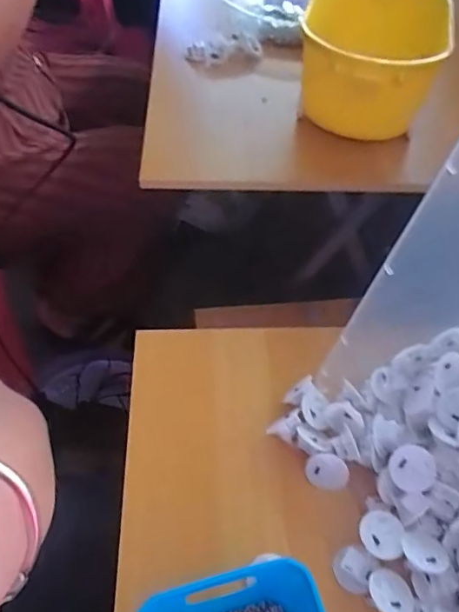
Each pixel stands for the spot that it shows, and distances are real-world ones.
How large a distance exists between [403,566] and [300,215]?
69.7 cm

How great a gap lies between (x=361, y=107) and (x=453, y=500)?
441 millimetres

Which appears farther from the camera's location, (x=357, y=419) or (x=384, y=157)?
(x=384, y=157)

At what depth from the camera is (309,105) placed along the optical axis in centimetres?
64.7

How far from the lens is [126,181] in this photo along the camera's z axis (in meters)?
0.76

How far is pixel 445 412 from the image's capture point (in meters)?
0.37

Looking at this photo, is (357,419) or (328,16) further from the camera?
(328,16)

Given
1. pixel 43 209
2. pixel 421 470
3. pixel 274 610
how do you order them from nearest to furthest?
pixel 274 610 < pixel 421 470 < pixel 43 209

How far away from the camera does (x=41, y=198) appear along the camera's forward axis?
73.1cm

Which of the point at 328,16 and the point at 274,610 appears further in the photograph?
the point at 328,16

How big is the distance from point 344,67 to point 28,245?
51.3cm

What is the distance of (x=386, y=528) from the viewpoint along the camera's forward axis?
0.34 m

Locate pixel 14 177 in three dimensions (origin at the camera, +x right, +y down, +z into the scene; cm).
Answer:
(-30.1, -17.7, 72.7)

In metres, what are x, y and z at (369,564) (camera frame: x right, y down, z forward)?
(0.098, 0.181, 0.334)

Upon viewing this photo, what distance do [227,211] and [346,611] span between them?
42.20 inches

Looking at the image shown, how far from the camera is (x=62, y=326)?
107.6 centimetres

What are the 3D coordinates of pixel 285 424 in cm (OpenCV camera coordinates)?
(4.5, 9.6, 39.6)

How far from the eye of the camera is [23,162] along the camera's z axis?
0.74 m

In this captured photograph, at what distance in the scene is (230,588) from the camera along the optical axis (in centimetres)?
29.2

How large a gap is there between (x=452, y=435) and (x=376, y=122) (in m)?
0.40

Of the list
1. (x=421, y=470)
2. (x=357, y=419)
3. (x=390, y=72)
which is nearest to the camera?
(x=421, y=470)

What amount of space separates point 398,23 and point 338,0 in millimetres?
83

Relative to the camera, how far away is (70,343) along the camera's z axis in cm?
106.5
